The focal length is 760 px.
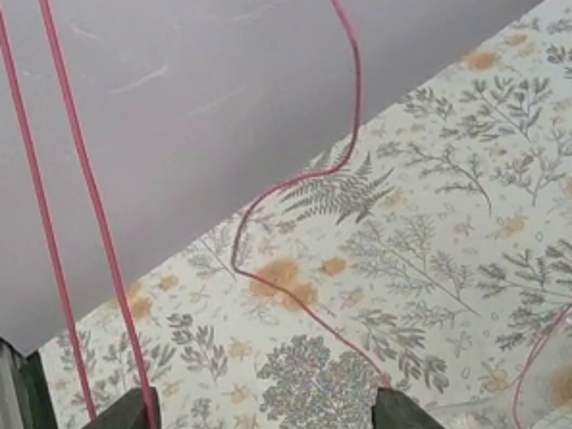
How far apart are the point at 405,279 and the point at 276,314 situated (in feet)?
0.361

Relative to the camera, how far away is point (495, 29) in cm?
84.1

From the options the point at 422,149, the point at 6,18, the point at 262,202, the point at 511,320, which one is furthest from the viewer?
the point at 262,202

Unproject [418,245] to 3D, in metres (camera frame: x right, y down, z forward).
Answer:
(0.105, 0.025, 0.605)

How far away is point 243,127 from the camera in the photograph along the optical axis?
774 millimetres

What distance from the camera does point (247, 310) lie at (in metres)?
0.633

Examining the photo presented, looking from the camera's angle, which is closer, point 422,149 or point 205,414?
point 205,414

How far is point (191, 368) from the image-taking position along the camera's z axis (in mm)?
612

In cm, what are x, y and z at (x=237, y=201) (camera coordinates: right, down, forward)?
(-5.1, -1.3, 80.6)

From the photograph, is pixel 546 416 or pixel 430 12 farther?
pixel 430 12

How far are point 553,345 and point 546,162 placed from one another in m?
0.182

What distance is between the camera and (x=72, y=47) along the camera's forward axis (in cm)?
67.4

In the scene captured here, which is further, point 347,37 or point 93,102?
point 347,37

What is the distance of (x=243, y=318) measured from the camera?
0.629 m

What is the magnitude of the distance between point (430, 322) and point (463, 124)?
22.7 centimetres

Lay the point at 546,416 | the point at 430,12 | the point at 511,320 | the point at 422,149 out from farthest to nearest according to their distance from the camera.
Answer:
the point at 430,12
the point at 422,149
the point at 511,320
the point at 546,416

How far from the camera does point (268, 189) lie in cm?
76.6

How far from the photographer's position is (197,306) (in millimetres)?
666

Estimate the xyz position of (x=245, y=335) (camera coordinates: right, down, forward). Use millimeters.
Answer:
(-33, 99, 612)

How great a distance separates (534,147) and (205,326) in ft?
1.019

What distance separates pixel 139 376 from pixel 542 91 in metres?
0.427

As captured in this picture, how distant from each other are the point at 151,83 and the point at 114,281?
206mm

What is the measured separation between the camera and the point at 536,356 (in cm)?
48.3
